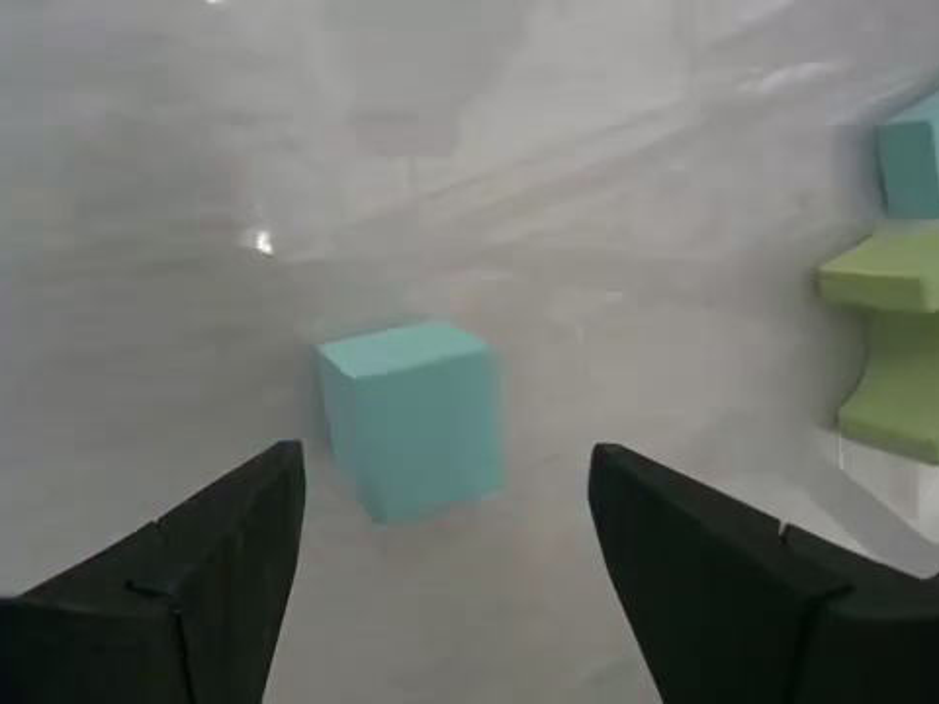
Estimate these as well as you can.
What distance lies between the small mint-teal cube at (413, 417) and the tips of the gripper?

12 mm.

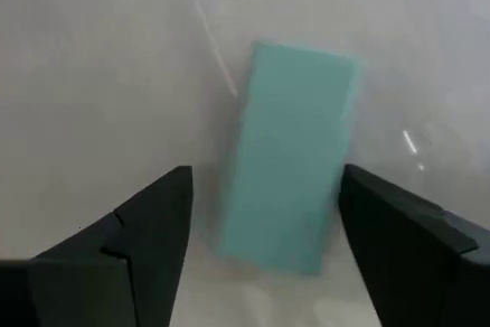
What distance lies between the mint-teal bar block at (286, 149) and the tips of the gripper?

16 mm.

